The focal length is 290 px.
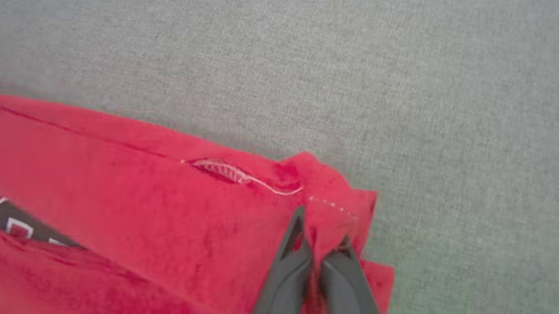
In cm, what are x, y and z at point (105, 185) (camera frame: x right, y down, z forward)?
(-9.2, 1.5, 16.4)

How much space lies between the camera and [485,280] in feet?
0.44

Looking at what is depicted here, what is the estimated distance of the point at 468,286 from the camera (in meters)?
0.13

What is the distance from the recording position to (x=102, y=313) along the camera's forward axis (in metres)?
0.14

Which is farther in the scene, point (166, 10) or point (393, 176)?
point (166, 10)

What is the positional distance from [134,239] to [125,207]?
0.059 feet

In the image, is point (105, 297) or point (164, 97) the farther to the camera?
point (164, 97)

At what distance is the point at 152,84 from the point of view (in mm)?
197

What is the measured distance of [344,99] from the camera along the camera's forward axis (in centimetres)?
17.8

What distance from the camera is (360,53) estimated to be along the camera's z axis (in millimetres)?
191

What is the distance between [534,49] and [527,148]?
0.08 metres

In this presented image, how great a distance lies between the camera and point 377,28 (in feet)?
0.65

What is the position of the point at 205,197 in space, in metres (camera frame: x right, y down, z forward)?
(-0.037, 0.021, 0.155)

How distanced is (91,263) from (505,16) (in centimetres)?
30.3

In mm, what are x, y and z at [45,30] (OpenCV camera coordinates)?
(-173, -94, 228)

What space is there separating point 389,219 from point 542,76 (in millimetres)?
144

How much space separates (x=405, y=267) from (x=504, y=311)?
50 mm

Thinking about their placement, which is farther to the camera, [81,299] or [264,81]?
[264,81]

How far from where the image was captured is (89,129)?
0.17 m

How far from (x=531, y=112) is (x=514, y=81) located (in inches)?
0.90

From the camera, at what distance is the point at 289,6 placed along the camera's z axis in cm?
21.4
